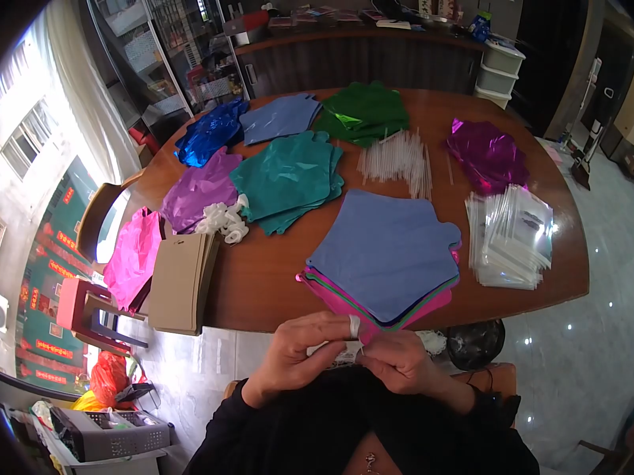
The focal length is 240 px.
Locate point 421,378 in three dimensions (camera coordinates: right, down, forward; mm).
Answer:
(119, 166, 229)

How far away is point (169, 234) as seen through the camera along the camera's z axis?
0.503 meters

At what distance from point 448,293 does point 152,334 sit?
1.636 metres

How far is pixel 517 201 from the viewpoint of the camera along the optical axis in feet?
1.309

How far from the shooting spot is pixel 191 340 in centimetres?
114.8

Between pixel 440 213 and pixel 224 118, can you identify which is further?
pixel 224 118

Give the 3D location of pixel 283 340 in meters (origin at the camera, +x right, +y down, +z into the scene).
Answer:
(-0.034, 0.101, 0.221)

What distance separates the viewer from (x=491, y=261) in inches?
13.67

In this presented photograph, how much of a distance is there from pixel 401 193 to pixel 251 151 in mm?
380

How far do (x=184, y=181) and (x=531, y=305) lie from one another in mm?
840

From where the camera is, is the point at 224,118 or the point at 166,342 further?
the point at 166,342

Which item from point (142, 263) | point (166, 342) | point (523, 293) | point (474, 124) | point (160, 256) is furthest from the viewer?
point (166, 342)

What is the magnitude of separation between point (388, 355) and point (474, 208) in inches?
13.91

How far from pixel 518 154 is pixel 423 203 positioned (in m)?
0.390

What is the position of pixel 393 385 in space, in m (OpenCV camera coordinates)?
(0.085, 0.169, 0.228)

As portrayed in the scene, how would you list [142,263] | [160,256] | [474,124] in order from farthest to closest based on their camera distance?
[474,124] > [142,263] > [160,256]

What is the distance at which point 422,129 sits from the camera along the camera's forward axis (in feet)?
1.768

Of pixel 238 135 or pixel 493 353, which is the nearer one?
pixel 238 135

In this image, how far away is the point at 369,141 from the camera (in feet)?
1.717

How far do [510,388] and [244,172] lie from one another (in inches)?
38.94

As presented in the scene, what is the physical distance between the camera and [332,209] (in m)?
0.456

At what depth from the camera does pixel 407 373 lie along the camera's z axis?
22.8 cm

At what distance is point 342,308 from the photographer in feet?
1.172
